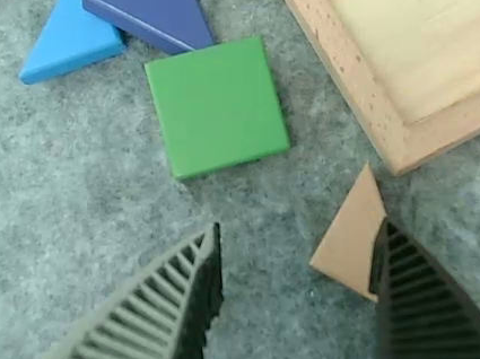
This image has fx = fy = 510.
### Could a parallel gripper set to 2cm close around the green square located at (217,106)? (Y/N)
N

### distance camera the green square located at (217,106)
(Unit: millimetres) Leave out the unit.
131

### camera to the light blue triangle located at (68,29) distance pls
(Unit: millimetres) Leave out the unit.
148

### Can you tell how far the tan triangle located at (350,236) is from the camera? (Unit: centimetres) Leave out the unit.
13.1

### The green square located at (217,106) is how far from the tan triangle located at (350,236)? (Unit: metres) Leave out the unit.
0.047

